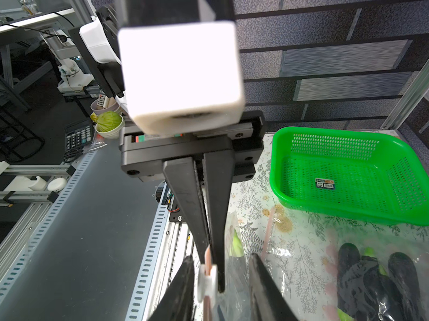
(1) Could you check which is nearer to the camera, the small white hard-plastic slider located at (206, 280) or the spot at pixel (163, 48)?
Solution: the spot at pixel (163, 48)
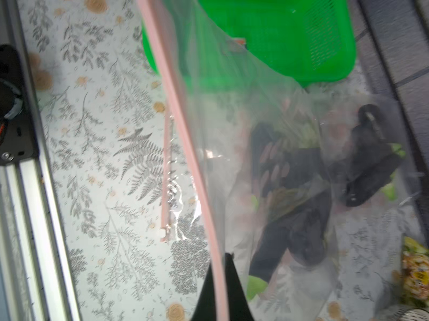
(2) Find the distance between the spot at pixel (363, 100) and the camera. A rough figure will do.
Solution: 16 inches
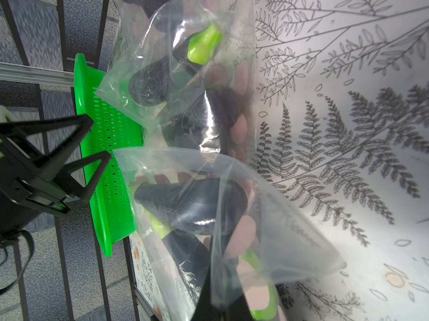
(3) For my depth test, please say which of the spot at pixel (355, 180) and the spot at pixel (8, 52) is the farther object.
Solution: the spot at pixel (8, 52)
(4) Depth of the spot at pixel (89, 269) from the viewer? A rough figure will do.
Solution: 24 inches
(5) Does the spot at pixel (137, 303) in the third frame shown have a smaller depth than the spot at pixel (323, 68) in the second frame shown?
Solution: no
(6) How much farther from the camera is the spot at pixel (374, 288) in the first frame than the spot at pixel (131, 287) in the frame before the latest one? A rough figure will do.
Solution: 2 inches
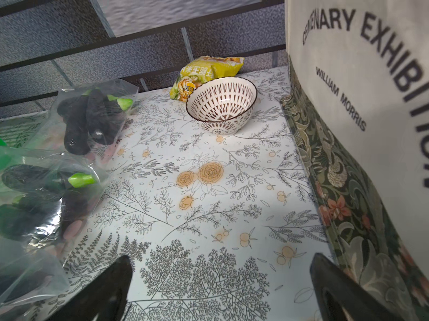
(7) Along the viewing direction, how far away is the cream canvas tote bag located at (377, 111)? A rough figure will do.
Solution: 4 inches
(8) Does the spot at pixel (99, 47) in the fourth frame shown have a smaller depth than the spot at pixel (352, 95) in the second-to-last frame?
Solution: no
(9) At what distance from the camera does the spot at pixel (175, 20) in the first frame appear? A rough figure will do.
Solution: 2 inches
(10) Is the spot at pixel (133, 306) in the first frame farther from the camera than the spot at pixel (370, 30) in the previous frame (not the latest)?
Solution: yes
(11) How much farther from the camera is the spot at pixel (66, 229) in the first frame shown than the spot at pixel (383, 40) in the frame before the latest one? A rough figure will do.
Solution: 19 inches
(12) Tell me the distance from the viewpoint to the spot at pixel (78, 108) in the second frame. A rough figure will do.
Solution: 13 inches
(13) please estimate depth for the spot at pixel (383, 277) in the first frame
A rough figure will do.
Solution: 15 inches
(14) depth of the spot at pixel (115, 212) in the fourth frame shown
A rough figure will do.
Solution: 11 inches
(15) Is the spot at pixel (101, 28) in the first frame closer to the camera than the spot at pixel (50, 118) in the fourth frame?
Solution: yes
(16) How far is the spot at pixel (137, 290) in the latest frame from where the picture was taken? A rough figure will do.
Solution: 8 inches
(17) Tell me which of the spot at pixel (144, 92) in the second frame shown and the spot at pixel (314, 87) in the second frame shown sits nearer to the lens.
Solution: the spot at pixel (144, 92) in the second frame shown
